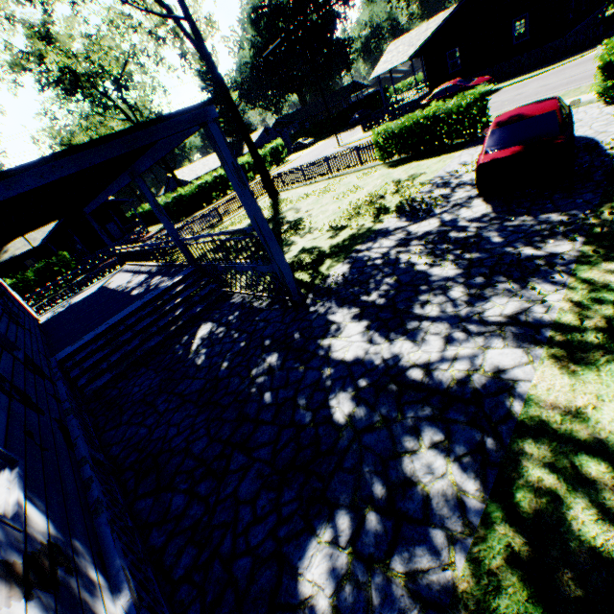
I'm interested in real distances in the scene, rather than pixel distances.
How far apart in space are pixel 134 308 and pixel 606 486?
33.6 ft

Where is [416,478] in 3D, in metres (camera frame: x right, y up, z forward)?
(1.18, -1.84, 3.29)

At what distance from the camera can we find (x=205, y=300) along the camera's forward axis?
9.66 meters

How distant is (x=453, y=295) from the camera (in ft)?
18.0

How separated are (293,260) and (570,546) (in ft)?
28.9

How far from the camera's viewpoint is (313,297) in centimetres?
757

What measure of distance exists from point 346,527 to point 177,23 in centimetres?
2548

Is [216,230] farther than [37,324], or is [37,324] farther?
[216,230]

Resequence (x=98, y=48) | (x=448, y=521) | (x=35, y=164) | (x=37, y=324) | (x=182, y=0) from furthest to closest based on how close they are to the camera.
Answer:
(x=98, y=48) → (x=182, y=0) → (x=37, y=324) → (x=35, y=164) → (x=448, y=521)

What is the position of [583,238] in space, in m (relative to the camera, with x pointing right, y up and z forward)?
(4.82, 1.19, 5.34)

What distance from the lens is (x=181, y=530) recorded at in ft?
12.8

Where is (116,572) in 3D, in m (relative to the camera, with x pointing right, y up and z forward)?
(-1.62, -2.25, 2.61)

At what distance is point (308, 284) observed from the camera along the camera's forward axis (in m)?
8.23

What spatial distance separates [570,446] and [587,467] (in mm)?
213

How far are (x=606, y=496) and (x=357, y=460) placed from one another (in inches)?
88.2

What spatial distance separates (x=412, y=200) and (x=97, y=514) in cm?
1073

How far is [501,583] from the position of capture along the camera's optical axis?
2426 millimetres

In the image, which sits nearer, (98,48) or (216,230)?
(216,230)

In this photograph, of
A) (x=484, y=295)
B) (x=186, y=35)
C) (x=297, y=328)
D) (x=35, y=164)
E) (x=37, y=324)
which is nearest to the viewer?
(x=35, y=164)

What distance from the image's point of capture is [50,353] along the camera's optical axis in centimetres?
923

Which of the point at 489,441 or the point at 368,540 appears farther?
the point at 489,441

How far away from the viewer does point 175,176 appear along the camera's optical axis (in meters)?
47.7

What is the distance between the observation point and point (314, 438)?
13.8 feet
